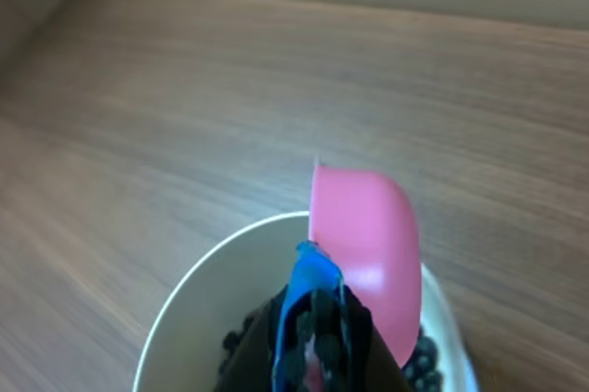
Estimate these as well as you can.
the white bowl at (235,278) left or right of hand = Left
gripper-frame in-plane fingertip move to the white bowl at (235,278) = Left: 0.049 meters and down: 0.122 meters
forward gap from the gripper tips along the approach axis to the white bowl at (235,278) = 0.162 meters
